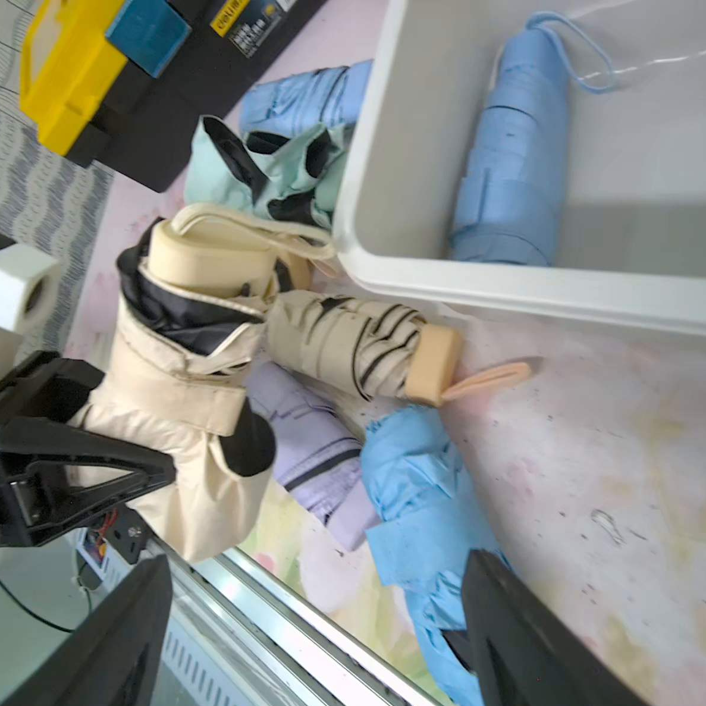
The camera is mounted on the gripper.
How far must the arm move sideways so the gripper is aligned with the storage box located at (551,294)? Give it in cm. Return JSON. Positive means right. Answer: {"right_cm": 7.7}
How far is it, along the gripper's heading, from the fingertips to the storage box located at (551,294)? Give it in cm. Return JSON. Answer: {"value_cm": 6.3}
